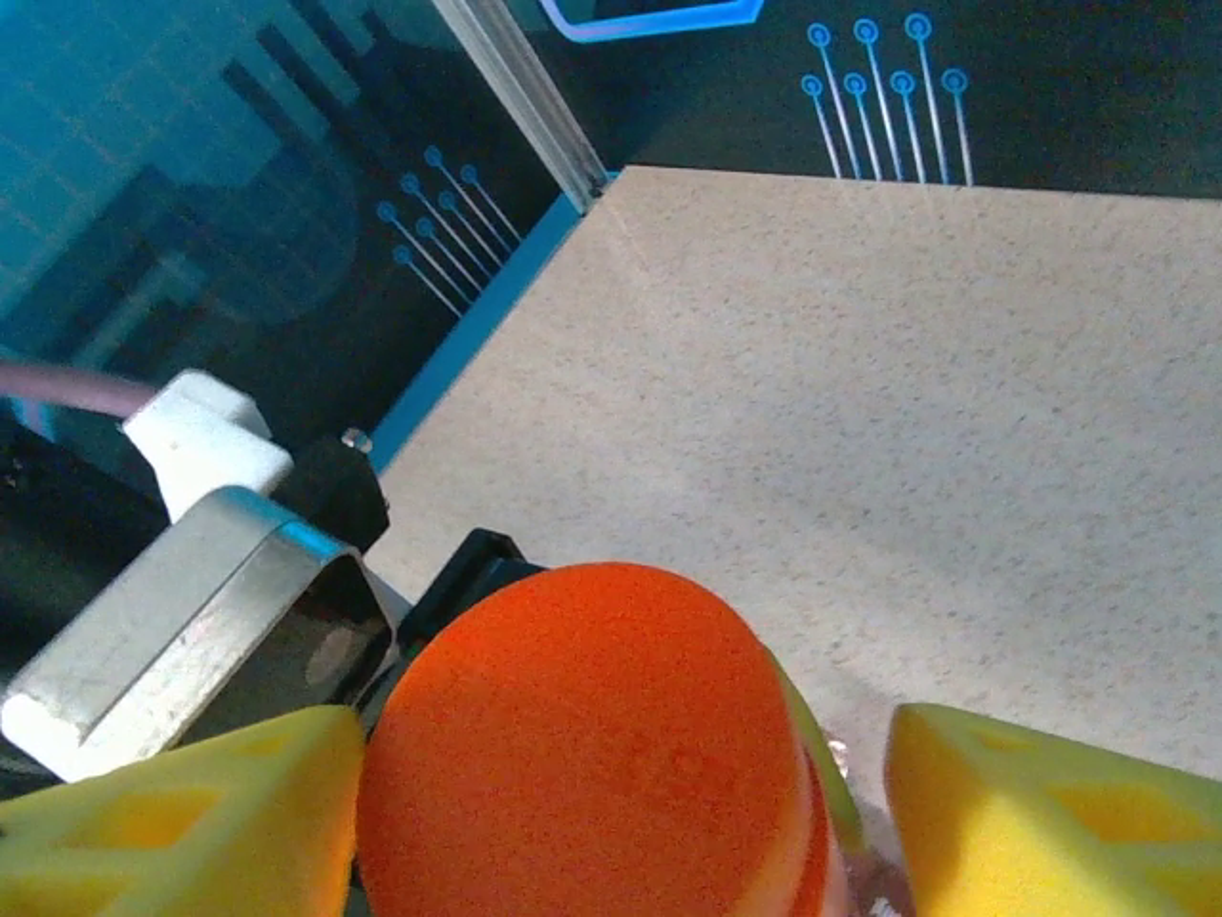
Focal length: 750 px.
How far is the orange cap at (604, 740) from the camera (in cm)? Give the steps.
Real span ≈ 4.6 cm
Endpoints: (371, 740), (797, 740)
Span in pixels = 797 − 371 = 426 px
Distance = focal length × real span / span in pixels = 750 × 4.6 / 426 = 8.1 cm
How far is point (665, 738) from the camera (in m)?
0.077
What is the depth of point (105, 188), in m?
0.560
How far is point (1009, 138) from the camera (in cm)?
49.5
